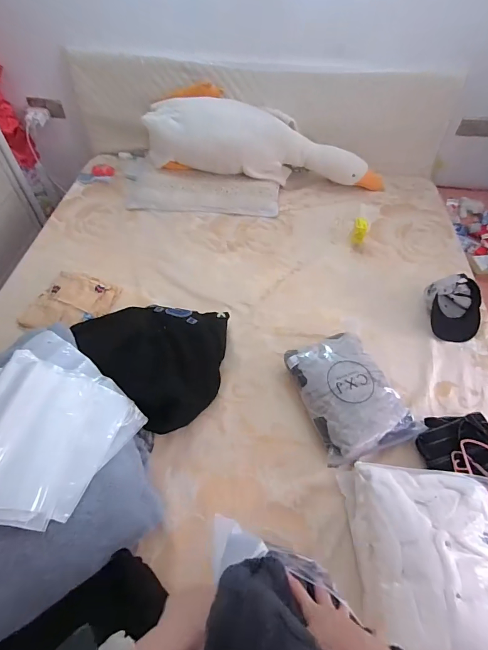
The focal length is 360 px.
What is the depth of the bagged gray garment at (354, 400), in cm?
105.7
